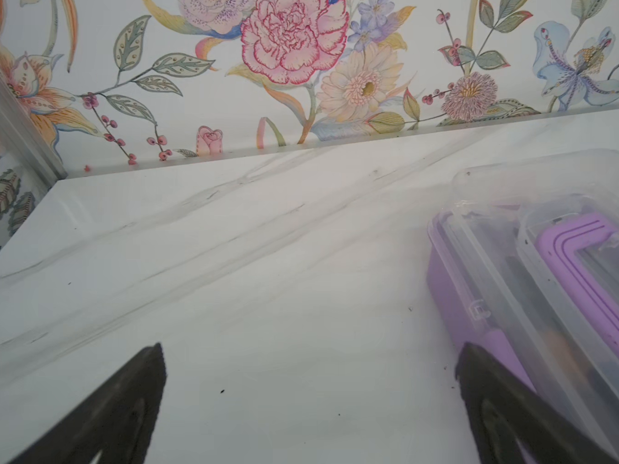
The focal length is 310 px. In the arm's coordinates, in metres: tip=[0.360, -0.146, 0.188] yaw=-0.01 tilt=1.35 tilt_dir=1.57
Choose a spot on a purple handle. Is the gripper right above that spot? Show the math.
Purple handle: pixel (583, 232)
Going straight down, the gripper lands: below the image
Offset right in the image ~ 0.166 m
Offset up in the image ~ 0.089 m
Image right, in the arm's axes = (cos(yaw), sin(yaw)) = (cos(-0.01), sin(-0.01)) = (1.000, -0.010)
Image up, in the arm's axes = (-sin(yaw), cos(yaw)) = (0.010, 1.000)
Move = offset right * image right + offset up * image up = 0.166 * (1.000, -0.010) + 0.089 * (0.010, 1.000) = (0.167, 0.087) m
New position = tip + move = (0.360, -0.146) + (0.167, 0.087) = (0.527, -0.059) m
Distance to move = sqrt(0.167**2 + 0.087**2) = 0.188 m
Lined up (within 0.02 m)? 0.188 >= 0.02, so no
